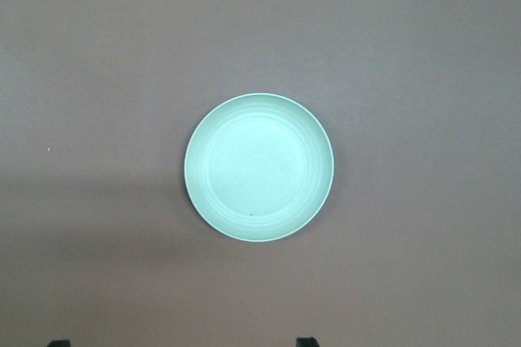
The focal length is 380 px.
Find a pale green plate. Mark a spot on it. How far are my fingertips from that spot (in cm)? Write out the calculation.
Where the fingertips would meet: pixel (184, 345), depth ~ 16.4 cm
Pale green plate: pixel (258, 156), depth ~ 58.8 cm
Ahead = object depth - fingertip depth = 58.8 - 16.4 = 42.4 cm
Right of the fingertips ~ 8.7 cm
Down from the fingertips ~ -13.9 cm
Straight-line distance = sqrt(ahead**2 + right**2 + down**2) = sqrt(42.4**2 + 8.7**2 + (-13.9)**2) = 45.5 cm
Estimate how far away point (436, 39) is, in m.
0.546
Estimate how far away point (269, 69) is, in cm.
56.6
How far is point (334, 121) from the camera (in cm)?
57.5
